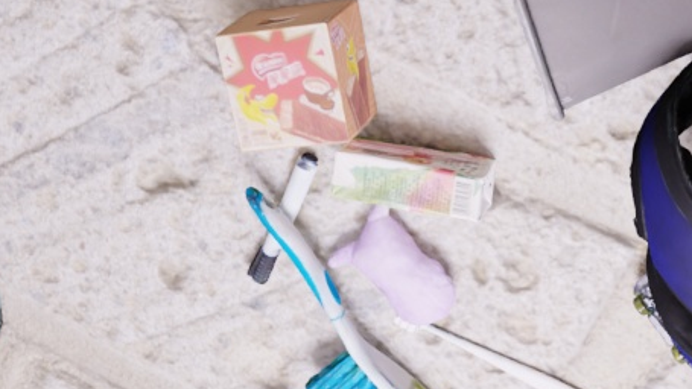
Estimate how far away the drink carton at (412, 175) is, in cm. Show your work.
Edge pixels: (332, 164), (493, 191)
True size across the view: about 12.9 cm
Apparent size = sqrt((493 - 332)^2 + (191 - 164)^2) = 163 px
Focal length: about 1400 px
Distance = focal length * true size / apparent size = 1400 * 12.9 / 163 = 110.8 cm
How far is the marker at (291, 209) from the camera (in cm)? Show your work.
Edge pixels: (313, 151), (255, 282)
True size across the view: about 12.1 cm
Apparent size = sqrt((313 - 255)^2 + (282 - 151)^2) = 143 px
Distance = focal length * true size / apparent size = 1400 * 12.1 / 143 = 118.5 cm
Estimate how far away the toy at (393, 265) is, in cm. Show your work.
Edge pixels: (357, 235), (449, 315)
True size across the view: about 10.1 cm
Apparent size = sqrt((449 - 357)^2 + (315 - 235)^2) = 122 px
Distance = focal length * true size / apparent size = 1400 * 10.1 / 122 = 115.9 cm
